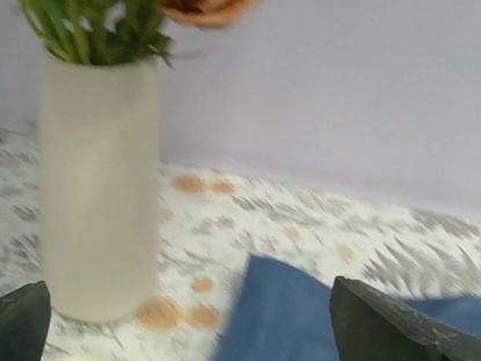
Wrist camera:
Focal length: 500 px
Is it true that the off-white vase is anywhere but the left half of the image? No.
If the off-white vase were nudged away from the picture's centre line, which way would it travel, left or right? Left.
